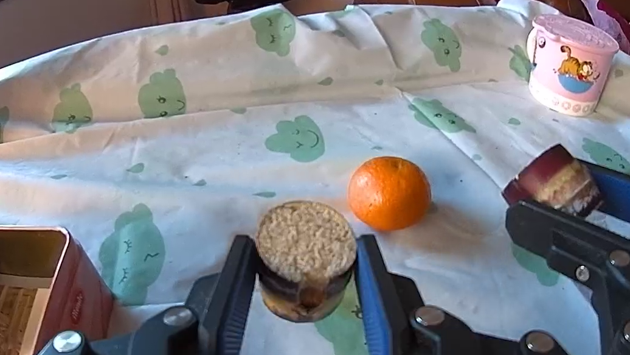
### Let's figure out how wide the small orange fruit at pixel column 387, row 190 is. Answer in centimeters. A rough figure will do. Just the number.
4

